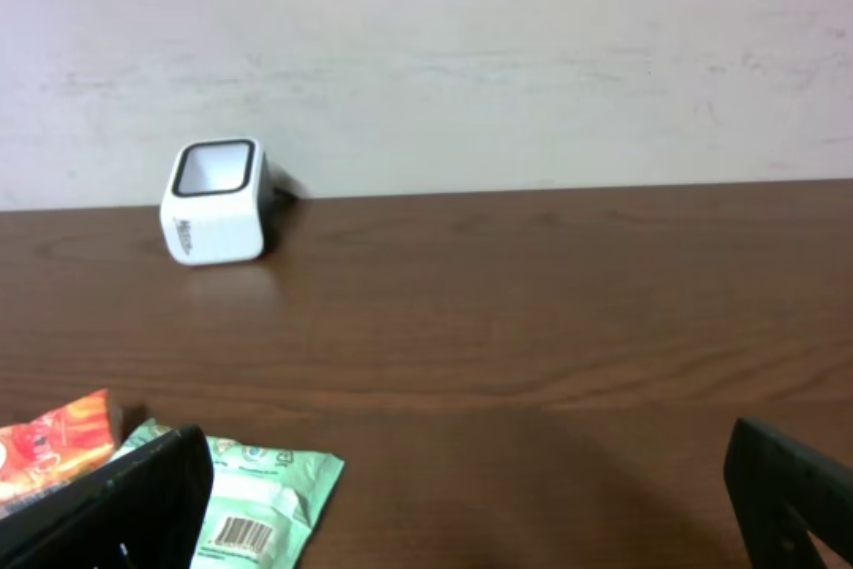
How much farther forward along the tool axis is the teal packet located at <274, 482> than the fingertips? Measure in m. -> 0.117 meters.
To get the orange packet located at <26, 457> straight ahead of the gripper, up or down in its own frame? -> Down.
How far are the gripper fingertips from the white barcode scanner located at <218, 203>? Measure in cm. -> 44.6 centimeters.
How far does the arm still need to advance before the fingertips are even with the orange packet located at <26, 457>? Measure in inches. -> 5.2 inches.
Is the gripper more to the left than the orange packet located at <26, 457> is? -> No.
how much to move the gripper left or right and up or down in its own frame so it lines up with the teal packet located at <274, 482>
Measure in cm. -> Left: 9.4 centimeters / down: 12.5 centimeters.
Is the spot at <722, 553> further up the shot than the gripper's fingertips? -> No.
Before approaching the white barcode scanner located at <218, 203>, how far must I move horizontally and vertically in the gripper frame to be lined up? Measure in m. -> Left: 0.225 meters / down: 0.057 meters.
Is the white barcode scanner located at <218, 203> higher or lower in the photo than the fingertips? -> Higher.
